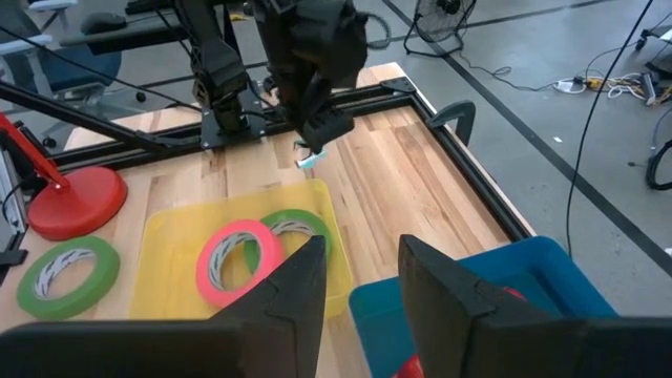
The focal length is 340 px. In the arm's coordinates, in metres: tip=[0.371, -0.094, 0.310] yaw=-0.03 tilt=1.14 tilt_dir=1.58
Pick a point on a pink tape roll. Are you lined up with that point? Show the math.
Pink tape roll: at (244, 230)
Going straight down, the gripper lands: below the picture
Gap right in the picture ~ -0.152 m
Gap up in the picture ~ 0.222 m
Picture right, in the arm's axes = (cos(yaw), sin(yaw)) = (cos(-0.03), sin(-0.03)) = (1.000, -0.030)
Picture up, in the arm's axes = (-sin(yaw), cos(yaw)) = (0.030, 1.000)
Move = gap right * picture right + gap up * picture up = -0.152 * (1.000, -0.030) + 0.222 * (0.030, 1.000) = (-0.145, 0.227) m
New position = tip + move = (0.371, -0.094) + (-0.145, 0.227) = (0.226, 0.133) m
Length of the move = sqrt((-0.145)**2 + 0.227**2) = 0.269 m
Lined up (within 0.02 m)? 0.269 >= 0.02, so no
